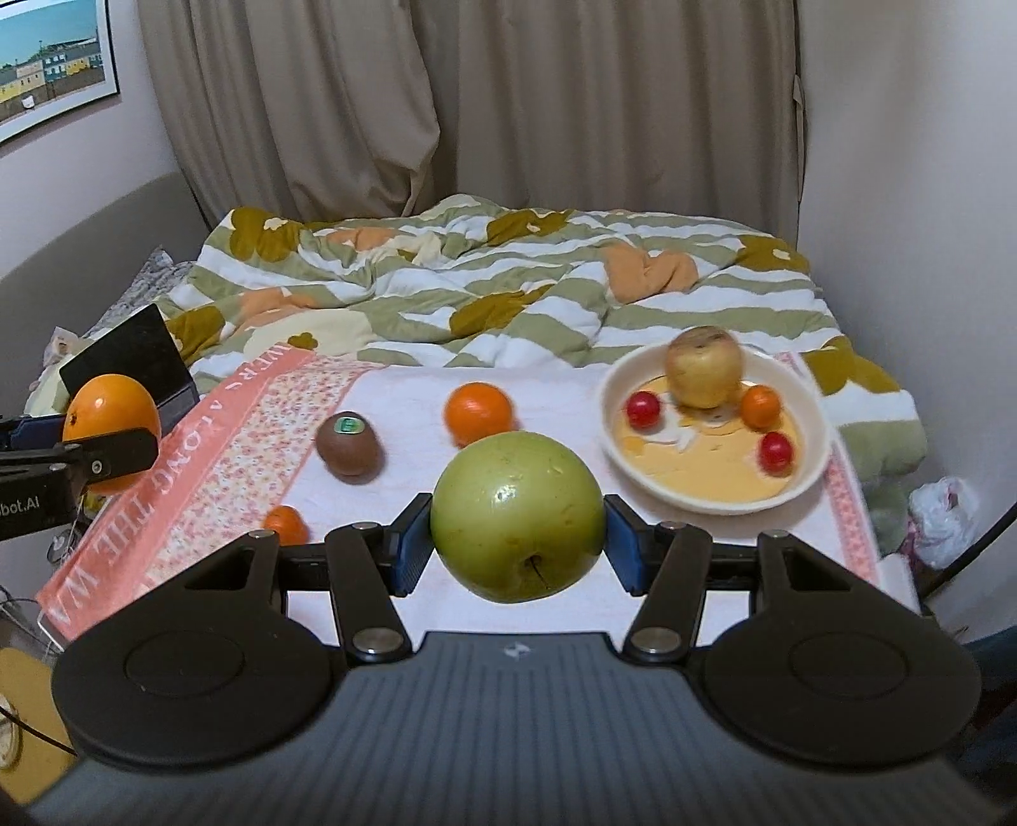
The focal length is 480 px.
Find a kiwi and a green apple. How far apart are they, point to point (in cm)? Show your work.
Kiwi: pixel (349, 445), depth: about 36.7 cm
Green apple: pixel (518, 516), depth: about 11.3 cm
Difference across the image: about 13.5 cm
Depth difference = 36.7 - 11.3 = 25.4 cm
Distance = sqrt(difference across the image^2 + depth difference^2) = sqrt(13.5^2 + 25.4^2) = 28.8 cm
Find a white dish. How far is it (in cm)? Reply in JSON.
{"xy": [808, 470], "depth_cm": 30.9}
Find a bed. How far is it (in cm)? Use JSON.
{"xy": [482, 286], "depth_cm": 101.9}
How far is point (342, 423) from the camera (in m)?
0.38
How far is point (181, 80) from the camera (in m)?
1.11
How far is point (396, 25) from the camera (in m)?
1.01
